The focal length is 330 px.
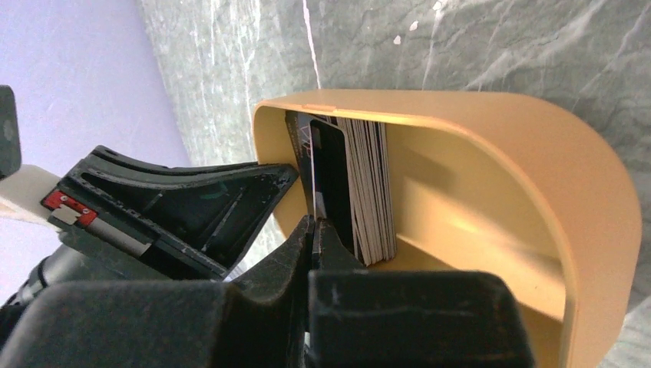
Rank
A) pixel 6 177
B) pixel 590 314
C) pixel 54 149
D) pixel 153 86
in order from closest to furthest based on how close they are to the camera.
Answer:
pixel 590 314
pixel 6 177
pixel 54 149
pixel 153 86

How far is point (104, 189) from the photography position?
0.170m

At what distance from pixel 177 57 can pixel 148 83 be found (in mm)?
190

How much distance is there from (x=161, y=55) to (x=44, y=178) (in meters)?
0.427

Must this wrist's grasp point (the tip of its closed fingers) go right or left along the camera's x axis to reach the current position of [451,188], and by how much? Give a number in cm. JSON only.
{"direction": "right", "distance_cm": 6.0}

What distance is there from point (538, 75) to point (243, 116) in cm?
27.7

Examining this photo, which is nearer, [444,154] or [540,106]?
[540,106]

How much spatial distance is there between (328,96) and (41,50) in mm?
595

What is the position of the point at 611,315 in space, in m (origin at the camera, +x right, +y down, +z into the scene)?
(0.074, 0.035, 0.087)

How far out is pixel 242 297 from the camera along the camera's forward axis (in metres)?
0.040

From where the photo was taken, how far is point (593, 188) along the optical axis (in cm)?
8.2

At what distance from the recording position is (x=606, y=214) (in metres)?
0.082

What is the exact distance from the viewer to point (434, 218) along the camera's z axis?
0.543 ft

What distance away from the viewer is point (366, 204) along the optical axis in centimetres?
17.1

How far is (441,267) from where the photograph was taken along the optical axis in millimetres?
169

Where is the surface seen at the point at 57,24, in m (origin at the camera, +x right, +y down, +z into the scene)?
(-0.429, -0.248, 0.515)

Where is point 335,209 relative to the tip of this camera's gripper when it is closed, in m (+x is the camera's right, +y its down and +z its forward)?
(0.008, -0.004, 0.028)

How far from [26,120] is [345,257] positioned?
25.58 inches

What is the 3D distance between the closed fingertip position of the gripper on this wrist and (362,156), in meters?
0.040

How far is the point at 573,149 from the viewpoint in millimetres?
86

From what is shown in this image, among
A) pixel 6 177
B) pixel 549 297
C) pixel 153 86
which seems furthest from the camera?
pixel 153 86

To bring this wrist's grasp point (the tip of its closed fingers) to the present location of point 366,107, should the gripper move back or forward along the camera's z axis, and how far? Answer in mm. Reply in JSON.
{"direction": "back", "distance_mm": 33}

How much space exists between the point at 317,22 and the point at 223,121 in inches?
9.32

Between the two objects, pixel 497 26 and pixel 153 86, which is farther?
pixel 153 86

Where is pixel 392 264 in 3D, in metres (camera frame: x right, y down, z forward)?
(0.034, 0.045, 0.183)

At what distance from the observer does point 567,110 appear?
105 millimetres
